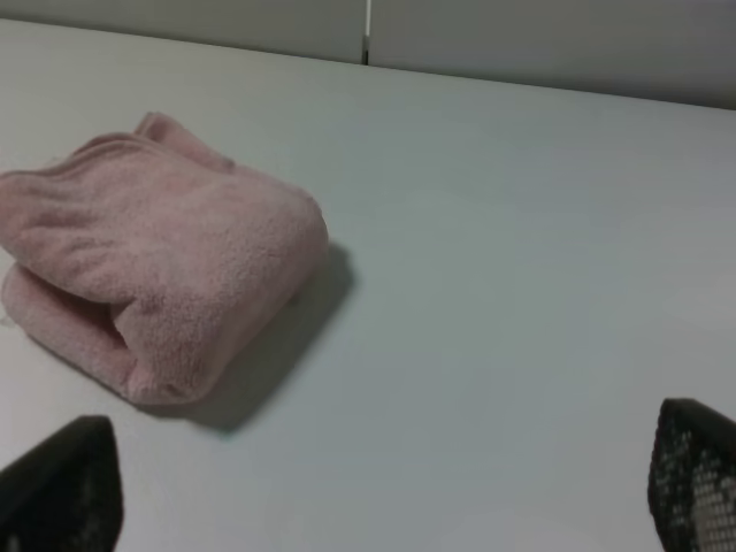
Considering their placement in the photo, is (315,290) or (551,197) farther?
(551,197)

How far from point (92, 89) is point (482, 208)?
0.371 metres

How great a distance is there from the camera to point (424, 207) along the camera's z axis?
0.547 metres

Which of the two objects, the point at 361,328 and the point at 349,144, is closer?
the point at 361,328

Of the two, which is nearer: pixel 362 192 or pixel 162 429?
pixel 162 429

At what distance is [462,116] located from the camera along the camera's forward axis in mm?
641

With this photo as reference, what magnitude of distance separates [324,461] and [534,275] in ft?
0.683

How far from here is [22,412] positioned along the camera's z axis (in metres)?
0.407

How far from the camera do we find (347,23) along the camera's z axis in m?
0.717

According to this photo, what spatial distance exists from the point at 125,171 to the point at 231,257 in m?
0.126

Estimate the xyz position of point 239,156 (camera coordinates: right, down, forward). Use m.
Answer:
(-0.109, -0.099, 0.581)

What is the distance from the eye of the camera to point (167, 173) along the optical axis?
1.561 feet

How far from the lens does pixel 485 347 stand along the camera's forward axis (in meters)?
0.456

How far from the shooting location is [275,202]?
0.438 metres

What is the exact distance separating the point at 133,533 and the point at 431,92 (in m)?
0.468

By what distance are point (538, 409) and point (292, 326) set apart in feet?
0.537

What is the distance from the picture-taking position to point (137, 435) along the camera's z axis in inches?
15.70

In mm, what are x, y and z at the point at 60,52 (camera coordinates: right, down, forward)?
(-300, -217, 683)

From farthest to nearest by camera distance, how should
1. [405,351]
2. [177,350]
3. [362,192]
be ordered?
[362,192]
[405,351]
[177,350]

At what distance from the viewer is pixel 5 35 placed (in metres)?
0.700

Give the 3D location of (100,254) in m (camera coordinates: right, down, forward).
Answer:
(-0.152, -0.013, 0.397)

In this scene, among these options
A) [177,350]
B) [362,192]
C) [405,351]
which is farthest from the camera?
[362,192]

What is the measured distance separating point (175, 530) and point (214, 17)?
21.54 inches
